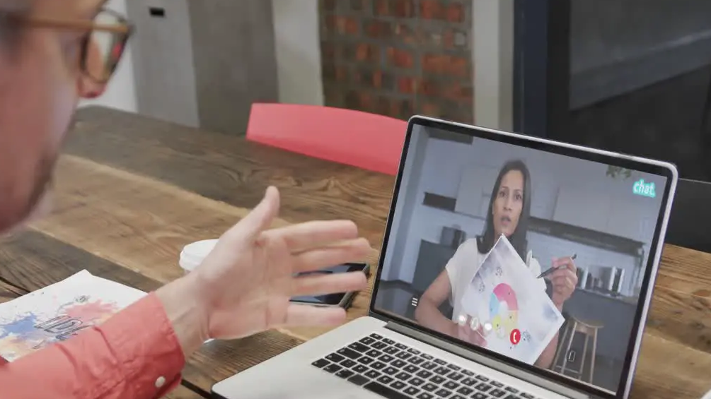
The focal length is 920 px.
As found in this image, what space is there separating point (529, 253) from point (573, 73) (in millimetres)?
2372

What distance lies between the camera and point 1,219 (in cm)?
74

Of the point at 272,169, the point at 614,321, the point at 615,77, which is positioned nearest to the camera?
the point at 614,321

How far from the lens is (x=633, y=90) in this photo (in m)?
3.22

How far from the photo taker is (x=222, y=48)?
3.80m

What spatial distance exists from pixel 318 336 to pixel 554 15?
227cm

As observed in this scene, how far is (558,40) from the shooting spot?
318cm

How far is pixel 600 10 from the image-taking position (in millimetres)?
3179

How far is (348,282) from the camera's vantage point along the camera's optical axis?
1106 millimetres

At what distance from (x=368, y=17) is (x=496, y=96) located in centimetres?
67

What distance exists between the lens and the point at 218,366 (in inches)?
43.3

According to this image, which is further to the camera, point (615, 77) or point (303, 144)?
point (615, 77)

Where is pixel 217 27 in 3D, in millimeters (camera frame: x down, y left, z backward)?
(-700, 562, -3759)

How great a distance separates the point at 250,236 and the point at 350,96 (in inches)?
113

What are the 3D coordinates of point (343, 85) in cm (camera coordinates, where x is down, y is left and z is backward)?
(-48, 5, -389)

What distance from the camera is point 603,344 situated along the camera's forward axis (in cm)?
96

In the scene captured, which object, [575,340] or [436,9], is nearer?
[575,340]

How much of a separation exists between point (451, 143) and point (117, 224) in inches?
28.0

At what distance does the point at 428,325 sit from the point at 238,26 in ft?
9.65

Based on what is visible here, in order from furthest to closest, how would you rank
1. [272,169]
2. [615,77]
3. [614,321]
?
[615,77]
[272,169]
[614,321]

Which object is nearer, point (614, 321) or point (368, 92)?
point (614, 321)

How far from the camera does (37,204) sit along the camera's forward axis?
779 millimetres

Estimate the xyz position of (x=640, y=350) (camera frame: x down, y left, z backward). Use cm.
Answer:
(16, -31, -100)
